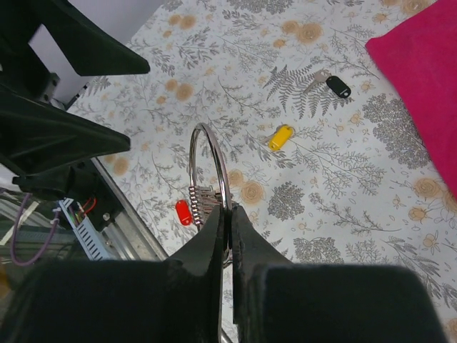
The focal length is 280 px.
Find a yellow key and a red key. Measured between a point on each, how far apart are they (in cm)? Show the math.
Yellow key: pixel (284, 132), depth ~ 46.9 cm
Red key: pixel (184, 216), depth ~ 49.2 cm
Gap across the image ~ 22.3 cm
Depth gap = 49.2 - 46.9 = 2.3 cm
Straight-line distance = sqrt(gap across the image**2 + depth gap**2) = sqrt(22.3**2 + 2.3**2) = 22.4 cm
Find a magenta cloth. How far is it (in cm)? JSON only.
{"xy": [416, 55], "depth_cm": 40.5}
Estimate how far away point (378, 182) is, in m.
0.404
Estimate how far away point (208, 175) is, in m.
0.504
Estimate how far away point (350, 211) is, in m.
0.407
